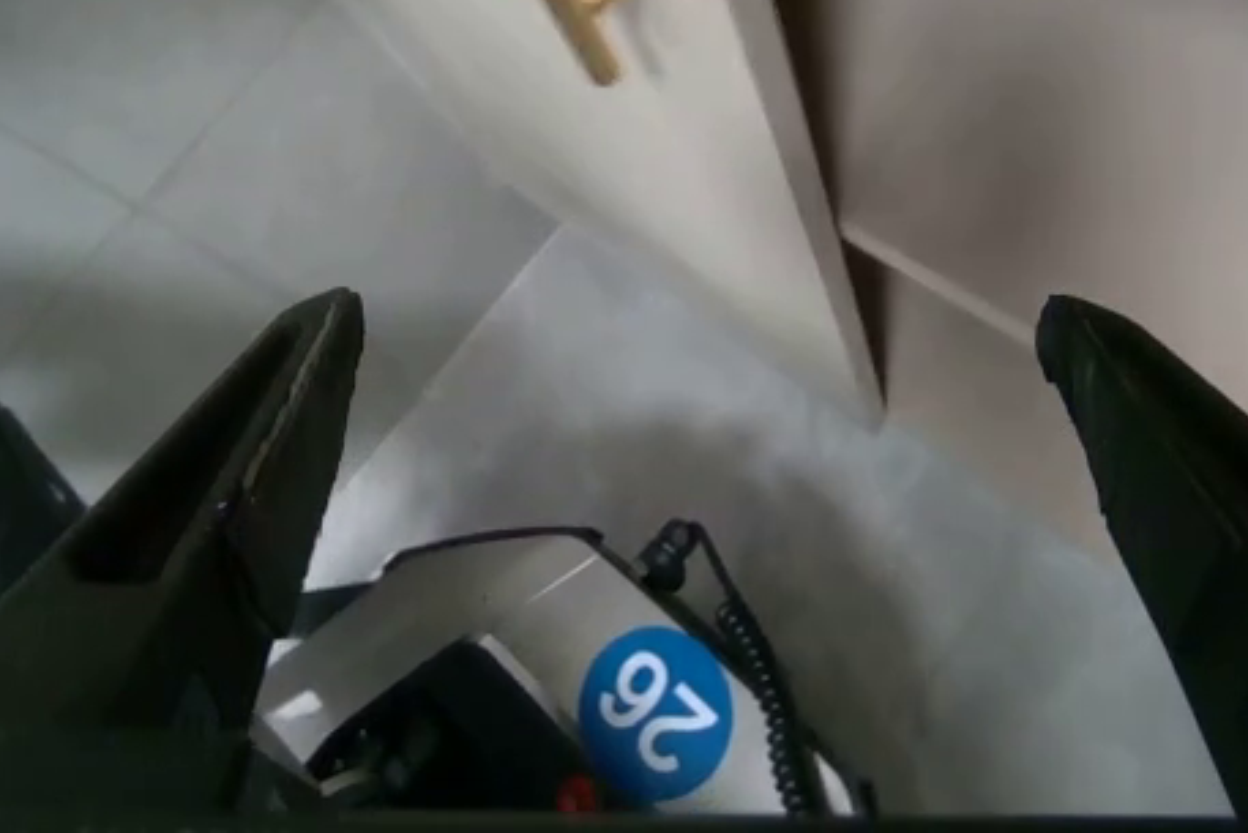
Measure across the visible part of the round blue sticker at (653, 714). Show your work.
Actual span ≈ 9.9 cm
Opposite edges: (580, 714), (730, 714)
Apparent span = 730 − 580 = 150 px
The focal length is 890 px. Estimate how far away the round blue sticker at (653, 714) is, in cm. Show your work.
Depth = focal length × actual span ÷ apparent span = 890 × 9.9 ÷ 150 = 58.7 cm
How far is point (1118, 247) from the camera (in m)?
0.402
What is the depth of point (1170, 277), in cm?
38.9
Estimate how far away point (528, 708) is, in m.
0.580
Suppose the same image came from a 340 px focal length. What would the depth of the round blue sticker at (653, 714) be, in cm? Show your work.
Depth = focal length × actual span ÷ apparent span = 340 × 9.9 ÷ 150 = 22.4 cm
